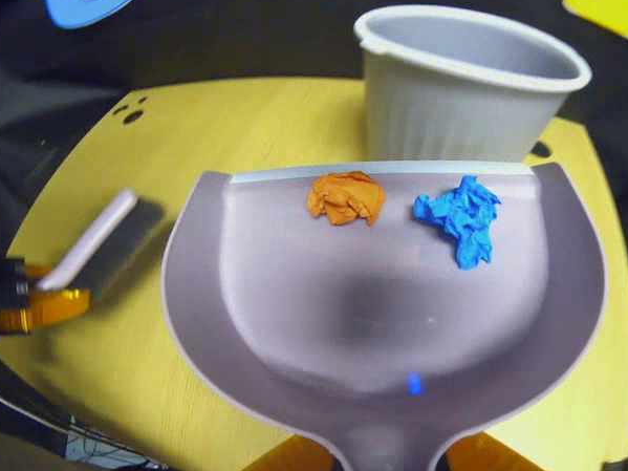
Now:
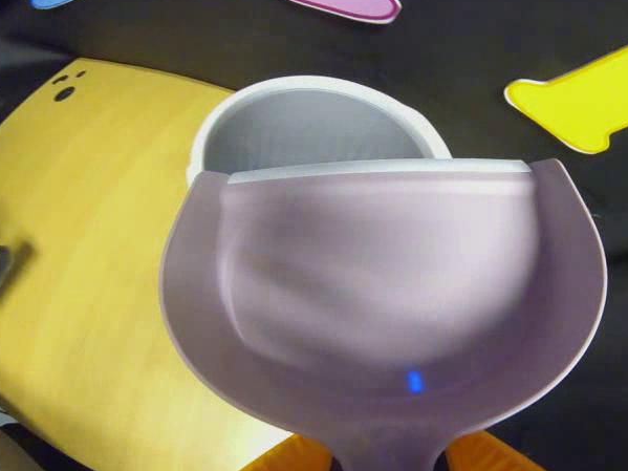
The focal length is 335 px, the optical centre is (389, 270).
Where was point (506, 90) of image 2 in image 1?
[564, 1]
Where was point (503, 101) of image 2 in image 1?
[565, 10]
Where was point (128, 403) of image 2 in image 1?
hidden
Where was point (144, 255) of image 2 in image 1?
hidden
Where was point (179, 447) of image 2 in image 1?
hidden
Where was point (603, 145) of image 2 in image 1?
out of view
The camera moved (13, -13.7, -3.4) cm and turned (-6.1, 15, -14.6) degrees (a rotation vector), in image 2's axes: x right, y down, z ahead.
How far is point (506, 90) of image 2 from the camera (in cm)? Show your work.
Match in image 1: (564, 1)
Lens distortion: too large to triangulate
Depth ≈ 30.8 cm
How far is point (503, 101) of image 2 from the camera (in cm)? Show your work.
Match in image 1: (565, 10)
Lens distortion: too large to triangulate
Depth ≈ 32.8 cm
